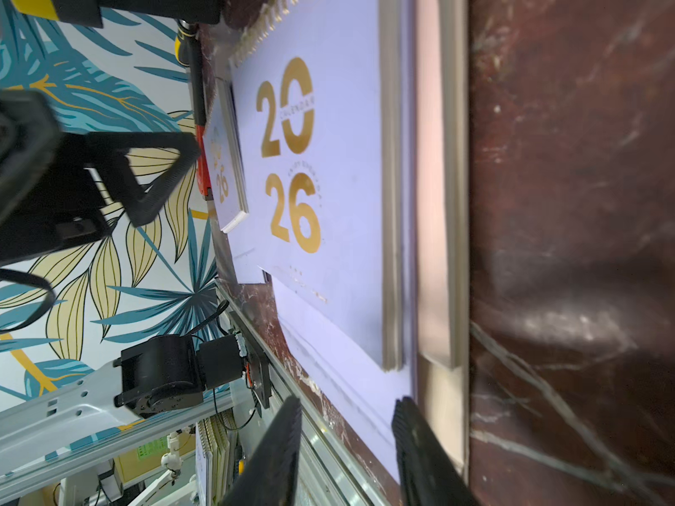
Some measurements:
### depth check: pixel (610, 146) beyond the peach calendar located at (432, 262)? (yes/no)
No.

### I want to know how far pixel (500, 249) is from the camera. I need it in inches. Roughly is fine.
3 inches.

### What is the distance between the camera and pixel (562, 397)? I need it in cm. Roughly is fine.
8 centimetres.

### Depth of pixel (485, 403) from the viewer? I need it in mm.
99 millimetres.

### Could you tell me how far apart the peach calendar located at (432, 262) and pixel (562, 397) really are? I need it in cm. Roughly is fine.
5 centimetres.

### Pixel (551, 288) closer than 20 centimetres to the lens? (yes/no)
Yes.

